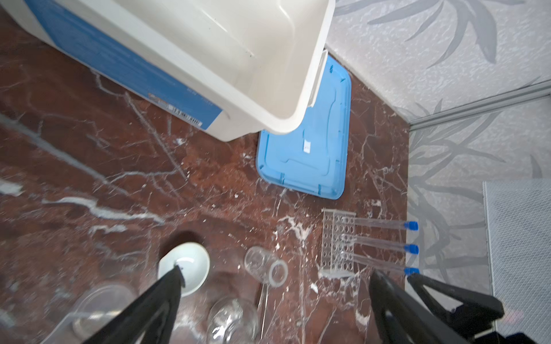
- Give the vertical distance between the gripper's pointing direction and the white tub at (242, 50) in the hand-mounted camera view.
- up 12 cm
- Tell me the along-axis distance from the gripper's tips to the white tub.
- around 37 cm
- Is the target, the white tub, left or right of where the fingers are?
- left
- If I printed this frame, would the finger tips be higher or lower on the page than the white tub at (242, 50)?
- lower
